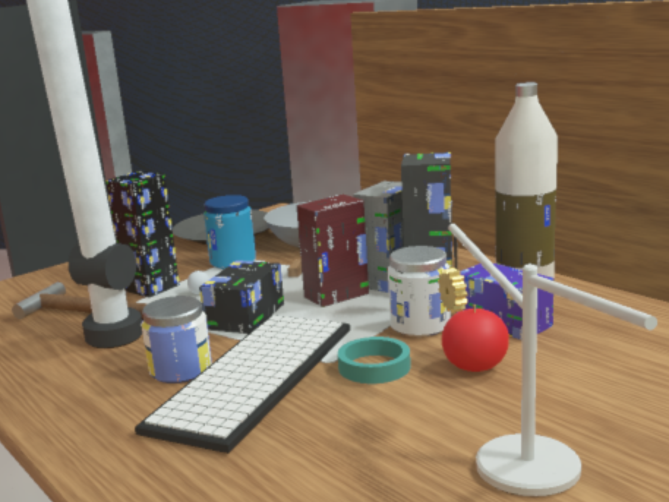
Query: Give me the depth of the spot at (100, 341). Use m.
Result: 1.26
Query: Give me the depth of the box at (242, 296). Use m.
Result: 1.26
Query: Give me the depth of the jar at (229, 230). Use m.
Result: 1.54
